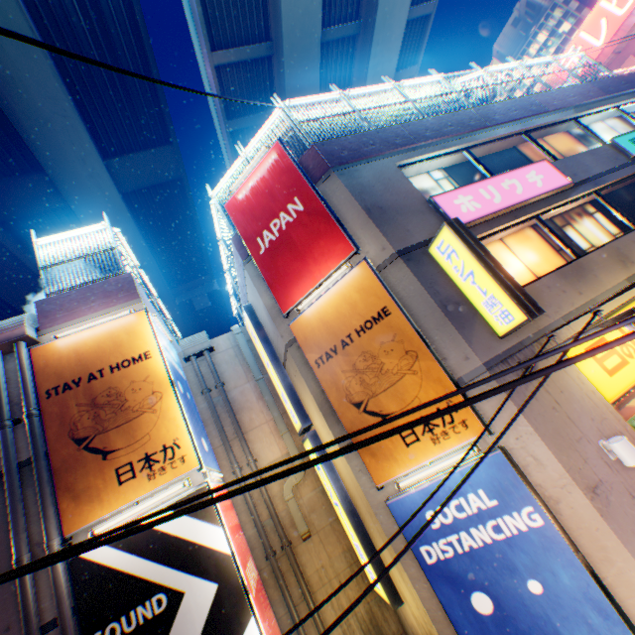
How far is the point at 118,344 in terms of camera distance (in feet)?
26.0

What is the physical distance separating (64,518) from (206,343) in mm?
6276

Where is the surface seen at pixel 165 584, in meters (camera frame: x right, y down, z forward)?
(-2.85, 5.00, 5.93)

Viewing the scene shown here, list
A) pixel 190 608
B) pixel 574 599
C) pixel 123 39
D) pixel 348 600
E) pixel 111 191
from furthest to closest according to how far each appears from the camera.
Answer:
pixel 111 191, pixel 123 39, pixel 348 600, pixel 190 608, pixel 574 599

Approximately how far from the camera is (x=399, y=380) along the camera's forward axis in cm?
677

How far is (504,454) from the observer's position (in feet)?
18.7

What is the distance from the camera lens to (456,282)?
6918 millimetres

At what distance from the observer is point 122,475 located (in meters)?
6.66

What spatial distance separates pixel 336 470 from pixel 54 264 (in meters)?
10.00

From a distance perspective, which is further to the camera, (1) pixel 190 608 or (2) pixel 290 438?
(2) pixel 290 438

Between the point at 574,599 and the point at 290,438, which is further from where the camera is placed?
the point at 290,438

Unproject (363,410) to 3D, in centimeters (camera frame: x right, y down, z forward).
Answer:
(104, 209, 716)

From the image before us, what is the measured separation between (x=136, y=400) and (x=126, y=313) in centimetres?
246

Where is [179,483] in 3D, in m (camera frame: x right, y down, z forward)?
(-2.93, 3.52, 6.73)

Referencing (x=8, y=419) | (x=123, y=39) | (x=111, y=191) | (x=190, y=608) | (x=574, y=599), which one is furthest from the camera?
(x=111, y=191)

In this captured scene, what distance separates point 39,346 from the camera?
7672 millimetres

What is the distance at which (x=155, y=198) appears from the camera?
22172mm

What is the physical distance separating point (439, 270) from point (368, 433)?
397 centimetres

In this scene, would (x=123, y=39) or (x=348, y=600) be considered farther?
(x=123, y=39)

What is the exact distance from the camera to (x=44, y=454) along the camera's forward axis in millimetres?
6566

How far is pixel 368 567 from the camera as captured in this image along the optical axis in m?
8.52

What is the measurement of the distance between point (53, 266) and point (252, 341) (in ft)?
21.3

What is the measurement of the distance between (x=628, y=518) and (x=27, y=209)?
2729 centimetres
